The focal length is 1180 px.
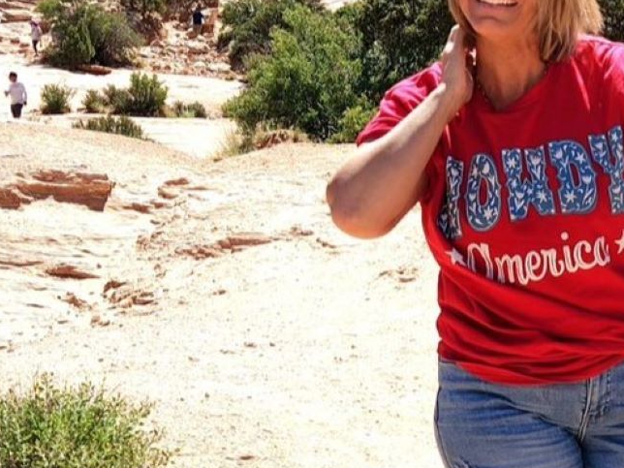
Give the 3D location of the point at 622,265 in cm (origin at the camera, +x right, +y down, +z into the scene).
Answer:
(54, 5, 201)

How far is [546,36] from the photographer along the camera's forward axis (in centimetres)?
207

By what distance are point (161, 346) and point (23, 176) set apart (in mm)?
4018

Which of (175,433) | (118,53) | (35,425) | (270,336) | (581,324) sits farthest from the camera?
(118,53)

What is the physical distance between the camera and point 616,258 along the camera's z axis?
200 cm

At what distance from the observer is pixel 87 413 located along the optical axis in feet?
14.9

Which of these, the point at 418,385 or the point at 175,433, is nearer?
the point at 175,433

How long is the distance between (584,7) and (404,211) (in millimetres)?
497

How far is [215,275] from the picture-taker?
30.4 feet

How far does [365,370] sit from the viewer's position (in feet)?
22.1

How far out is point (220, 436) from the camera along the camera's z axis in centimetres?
527

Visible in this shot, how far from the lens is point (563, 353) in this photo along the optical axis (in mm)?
1987

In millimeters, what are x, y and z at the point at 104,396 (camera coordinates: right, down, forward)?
(-968, 764, 5756)

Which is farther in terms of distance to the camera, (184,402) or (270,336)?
(270,336)

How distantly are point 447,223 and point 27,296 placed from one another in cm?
730

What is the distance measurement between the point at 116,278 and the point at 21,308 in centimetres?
103

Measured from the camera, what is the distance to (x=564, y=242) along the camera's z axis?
1.98 metres

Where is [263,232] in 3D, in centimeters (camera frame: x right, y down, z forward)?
(-40, -2, 1004)

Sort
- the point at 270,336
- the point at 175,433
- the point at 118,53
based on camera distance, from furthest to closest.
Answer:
the point at 118,53 > the point at 270,336 > the point at 175,433

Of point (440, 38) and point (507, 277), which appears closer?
point (507, 277)

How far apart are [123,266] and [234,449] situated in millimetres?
4909

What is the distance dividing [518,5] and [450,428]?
757mm

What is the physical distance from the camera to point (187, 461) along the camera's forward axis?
16.3 feet
